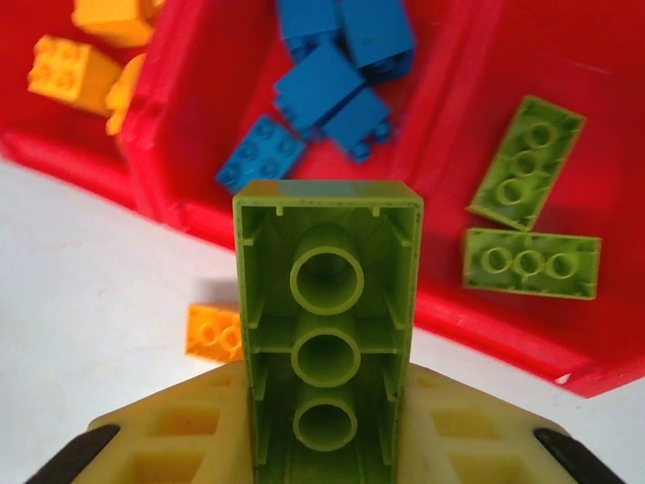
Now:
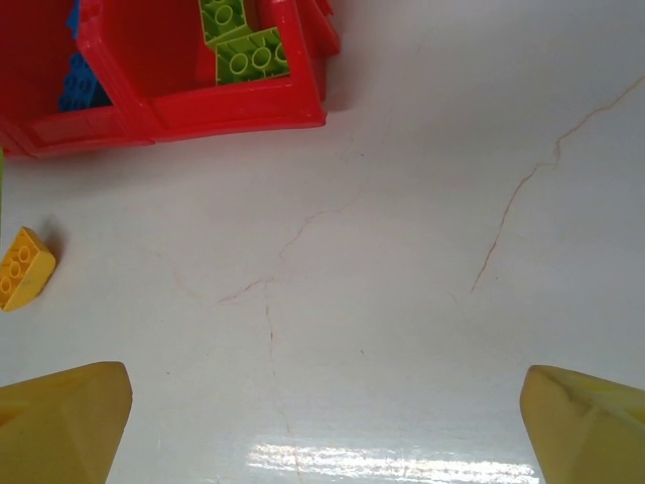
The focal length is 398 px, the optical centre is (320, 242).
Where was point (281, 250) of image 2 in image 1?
hidden
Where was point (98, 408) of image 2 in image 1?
on the gripper
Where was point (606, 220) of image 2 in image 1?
out of view
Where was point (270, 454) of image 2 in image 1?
out of view
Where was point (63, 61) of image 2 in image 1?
[237, 109]
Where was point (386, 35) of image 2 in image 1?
out of view
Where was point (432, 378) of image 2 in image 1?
out of view
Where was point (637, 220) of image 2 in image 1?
out of view
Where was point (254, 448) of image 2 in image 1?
out of view
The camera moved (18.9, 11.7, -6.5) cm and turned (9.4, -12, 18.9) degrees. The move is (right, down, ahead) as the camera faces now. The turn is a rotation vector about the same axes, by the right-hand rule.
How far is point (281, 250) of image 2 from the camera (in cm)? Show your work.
In image 1: hidden, so can't triangulate
Estimated depth ≈ 25.1 cm
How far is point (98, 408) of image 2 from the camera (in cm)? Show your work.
In image 1: it moves with the camera, so can't triangulate
Estimated depth ≈ 8.3 cm
